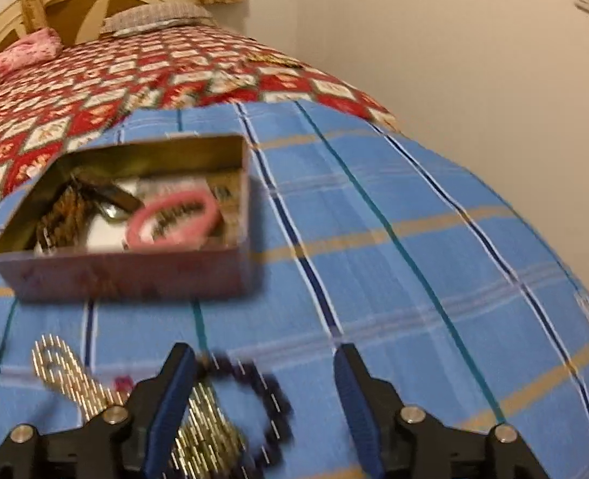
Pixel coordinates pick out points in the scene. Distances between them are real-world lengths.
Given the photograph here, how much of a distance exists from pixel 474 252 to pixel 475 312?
0.059 metres

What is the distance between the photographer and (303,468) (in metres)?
0.133

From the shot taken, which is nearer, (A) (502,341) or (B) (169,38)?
(A) (502,341)

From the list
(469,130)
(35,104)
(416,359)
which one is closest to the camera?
(416,359)

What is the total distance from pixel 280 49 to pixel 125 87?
6.837 feet

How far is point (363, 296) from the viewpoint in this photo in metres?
0.212

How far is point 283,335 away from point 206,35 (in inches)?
53.38

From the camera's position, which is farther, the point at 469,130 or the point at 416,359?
the point at 469,130

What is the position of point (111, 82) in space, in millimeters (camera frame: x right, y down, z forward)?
(-414, -379, 627)

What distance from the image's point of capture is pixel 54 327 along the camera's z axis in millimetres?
178

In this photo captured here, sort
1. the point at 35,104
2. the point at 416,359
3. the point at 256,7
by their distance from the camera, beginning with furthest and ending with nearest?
the point at 256,7 → the point at 35,104 → the point at 416,359

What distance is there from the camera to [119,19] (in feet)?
4.625

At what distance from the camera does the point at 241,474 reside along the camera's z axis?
0.403 ft

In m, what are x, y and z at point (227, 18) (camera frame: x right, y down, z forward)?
(-0.425, -1.591, 1.949)

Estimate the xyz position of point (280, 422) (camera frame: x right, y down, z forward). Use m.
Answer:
(-0.005, 0.089, 0.145)

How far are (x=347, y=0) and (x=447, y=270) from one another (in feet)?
6.358

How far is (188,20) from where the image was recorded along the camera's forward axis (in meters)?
1.531

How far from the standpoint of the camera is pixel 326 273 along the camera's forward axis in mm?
226

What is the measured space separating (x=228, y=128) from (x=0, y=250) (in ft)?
0.912

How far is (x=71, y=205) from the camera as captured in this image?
240 millimetres

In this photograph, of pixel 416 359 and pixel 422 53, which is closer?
pixel 416 359

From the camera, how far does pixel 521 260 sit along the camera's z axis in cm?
23.2

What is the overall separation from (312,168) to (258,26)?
2.335 metres
